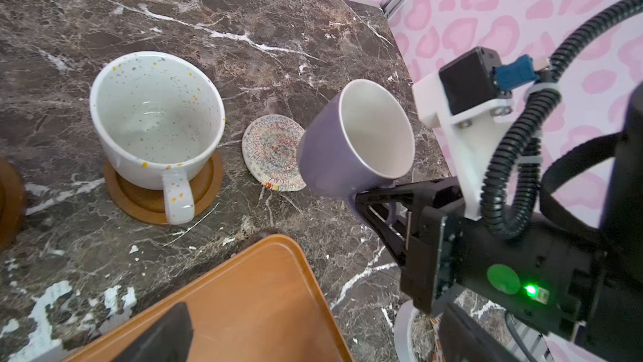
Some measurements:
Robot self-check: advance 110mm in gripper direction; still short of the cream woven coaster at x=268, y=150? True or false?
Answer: true
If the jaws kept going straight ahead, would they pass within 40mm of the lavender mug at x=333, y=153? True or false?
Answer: true
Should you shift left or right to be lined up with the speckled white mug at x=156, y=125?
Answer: left
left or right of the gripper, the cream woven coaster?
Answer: left
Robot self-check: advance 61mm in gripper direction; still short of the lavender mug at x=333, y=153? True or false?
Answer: true
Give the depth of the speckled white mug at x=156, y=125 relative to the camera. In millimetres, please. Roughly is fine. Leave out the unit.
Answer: 278
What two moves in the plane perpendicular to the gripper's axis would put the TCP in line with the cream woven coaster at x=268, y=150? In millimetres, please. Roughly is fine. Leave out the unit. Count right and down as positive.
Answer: (-55, 48)
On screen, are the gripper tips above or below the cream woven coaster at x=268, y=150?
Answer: below
